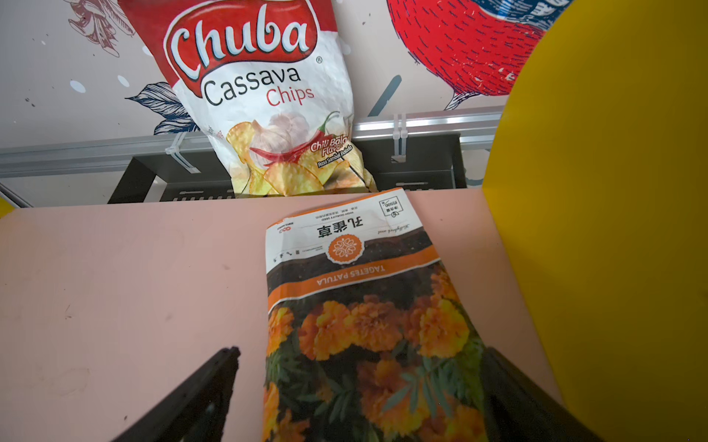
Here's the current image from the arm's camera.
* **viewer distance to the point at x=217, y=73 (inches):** 8.1
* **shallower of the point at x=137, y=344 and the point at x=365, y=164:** point at x=137, y=344
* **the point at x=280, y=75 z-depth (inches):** 8.5
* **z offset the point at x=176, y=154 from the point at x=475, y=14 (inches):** 2.2
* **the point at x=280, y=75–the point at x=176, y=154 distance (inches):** 7.3
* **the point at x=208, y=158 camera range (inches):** 12.2
